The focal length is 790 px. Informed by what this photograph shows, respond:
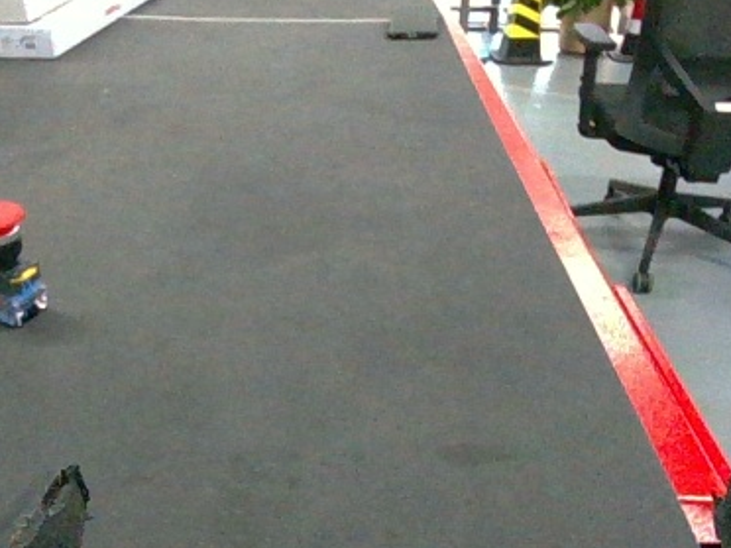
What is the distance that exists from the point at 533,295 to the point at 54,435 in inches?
13.78

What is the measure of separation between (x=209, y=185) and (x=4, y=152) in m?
0.249

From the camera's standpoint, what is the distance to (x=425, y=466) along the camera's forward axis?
424 millimetres

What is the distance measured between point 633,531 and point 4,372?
37.5cm

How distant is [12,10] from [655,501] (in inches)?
44.39

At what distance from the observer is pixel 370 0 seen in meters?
1.646

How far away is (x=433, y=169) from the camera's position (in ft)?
2.708

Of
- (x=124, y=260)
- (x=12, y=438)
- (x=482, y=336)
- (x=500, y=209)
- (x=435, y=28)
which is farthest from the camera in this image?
(x=435, y=28)

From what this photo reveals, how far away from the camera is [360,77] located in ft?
3.675

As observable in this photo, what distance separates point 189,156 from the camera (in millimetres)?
842

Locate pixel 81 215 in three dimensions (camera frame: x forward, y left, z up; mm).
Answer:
(699, 255, 52)

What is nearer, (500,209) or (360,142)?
(500,209)

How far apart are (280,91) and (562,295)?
0.586 metres

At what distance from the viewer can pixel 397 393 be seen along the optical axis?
1.576 feet

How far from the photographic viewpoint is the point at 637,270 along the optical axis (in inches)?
91.69

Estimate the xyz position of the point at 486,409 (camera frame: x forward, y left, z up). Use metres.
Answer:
(0.470, -0.071, -0.081)

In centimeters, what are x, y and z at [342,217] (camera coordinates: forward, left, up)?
(71.4, 2.1, 5.0)

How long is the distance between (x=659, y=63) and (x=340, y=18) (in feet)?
3.304

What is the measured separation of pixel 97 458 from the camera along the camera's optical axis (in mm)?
417

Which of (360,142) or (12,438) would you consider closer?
(12,438)

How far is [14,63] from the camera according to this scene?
3.767ft

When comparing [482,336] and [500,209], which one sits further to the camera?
[500,209]

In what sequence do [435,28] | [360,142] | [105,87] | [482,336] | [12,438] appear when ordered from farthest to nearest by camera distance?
[435,28], [105,87], [360,142], [482,336], [12,438]
